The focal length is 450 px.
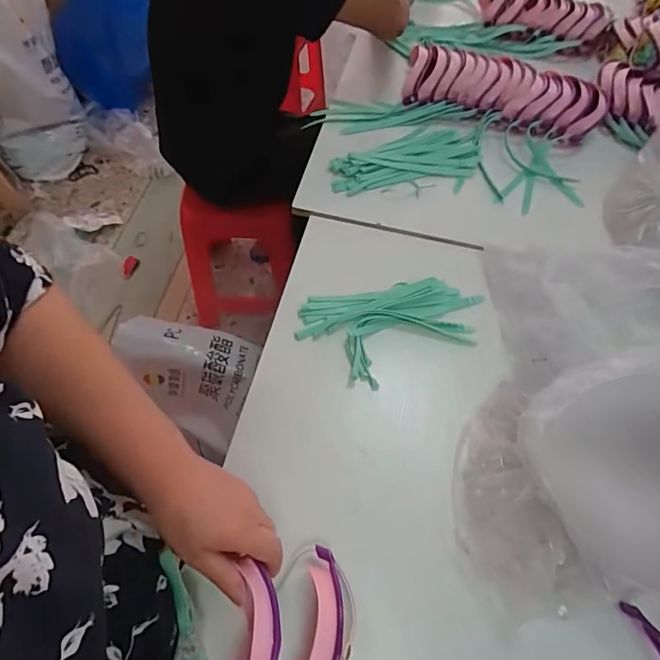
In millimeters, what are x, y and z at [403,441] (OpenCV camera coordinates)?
(90, 136, 546)

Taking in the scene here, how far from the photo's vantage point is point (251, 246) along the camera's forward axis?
1286 millimetres

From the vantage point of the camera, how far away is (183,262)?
5.062ft

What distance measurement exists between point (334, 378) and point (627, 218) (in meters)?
0.527

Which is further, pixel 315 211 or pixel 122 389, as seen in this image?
pixel 315 211

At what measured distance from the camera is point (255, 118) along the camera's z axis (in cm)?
108.9

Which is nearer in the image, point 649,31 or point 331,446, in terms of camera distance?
point 331,446

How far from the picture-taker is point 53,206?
166.1 centimetres

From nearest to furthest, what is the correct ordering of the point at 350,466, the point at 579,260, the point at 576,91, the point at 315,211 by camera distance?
the point at 350,466 → the point at 579,260 → the point at 315,211 → the point at 576,91

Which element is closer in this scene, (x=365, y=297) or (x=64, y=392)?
(x=64, y=392)

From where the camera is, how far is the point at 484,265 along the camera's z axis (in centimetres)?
67.0

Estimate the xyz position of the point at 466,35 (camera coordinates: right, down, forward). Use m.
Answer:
(0.290, -0.624, 0.950)

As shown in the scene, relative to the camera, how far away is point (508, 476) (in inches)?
18.94

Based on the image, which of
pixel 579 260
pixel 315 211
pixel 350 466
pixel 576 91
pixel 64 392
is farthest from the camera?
pixel 576 91

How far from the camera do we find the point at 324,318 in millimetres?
611

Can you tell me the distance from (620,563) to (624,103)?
0.795m

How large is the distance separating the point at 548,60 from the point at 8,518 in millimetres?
1170

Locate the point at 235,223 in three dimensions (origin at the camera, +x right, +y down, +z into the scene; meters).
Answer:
(-0.255, -0.290, 1.213)

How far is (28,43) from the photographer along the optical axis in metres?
1.497

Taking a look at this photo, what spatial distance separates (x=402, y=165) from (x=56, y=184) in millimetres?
1547

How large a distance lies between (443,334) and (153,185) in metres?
1.520

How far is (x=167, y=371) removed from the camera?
3.393ft

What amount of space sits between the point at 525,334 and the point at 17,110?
6.176 ft
